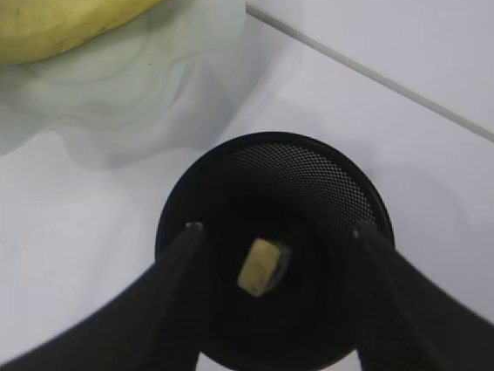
Prompt: How far across, left or right, is the eraser at (260, 267) from the jaws, in m? Number only. Use signs: + is left.
Response: 0.007

Prompt: Along the gripper's pointing direction, how far is the fingertip plane from the eraser at (260, 267), in m? Number only.
Response: 0.071

Prompt: up/down in my cam frame to face the eraser at (260, 267)
Response: down

